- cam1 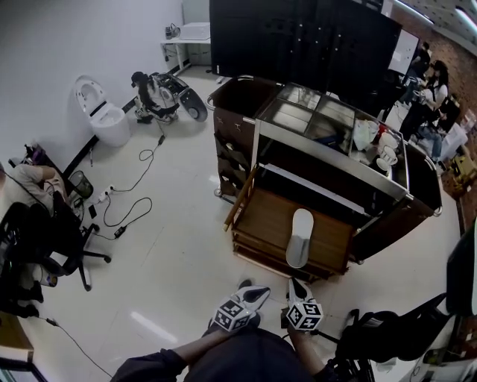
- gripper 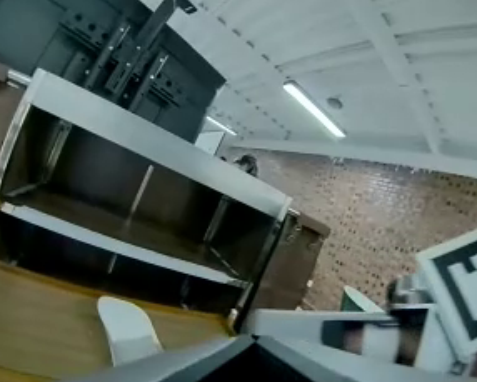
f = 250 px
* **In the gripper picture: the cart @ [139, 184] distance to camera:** 1000 millimeters
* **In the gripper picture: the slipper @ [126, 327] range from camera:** 442 millimeters
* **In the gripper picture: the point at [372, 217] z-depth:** 3385 millimeters
